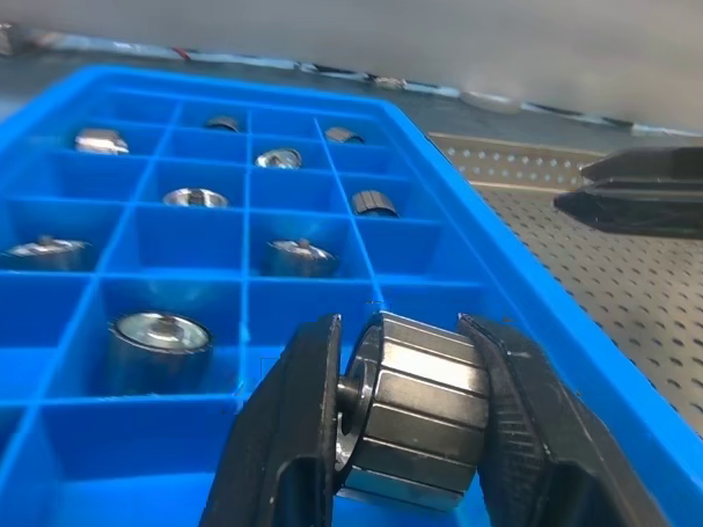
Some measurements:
Q1. The metal roller seen at x=415, y=409 — depth?
A1. 2.9 inches or so.

Q2. Let me know the depth of the spot at x=16, y=162.
A2. The camera is 7.9 inches from the spot at x=16, y=162.

Q3. How far from the camera would you say the spot at x=521, y=112 is?
A3. Looks like 27.2 inches.

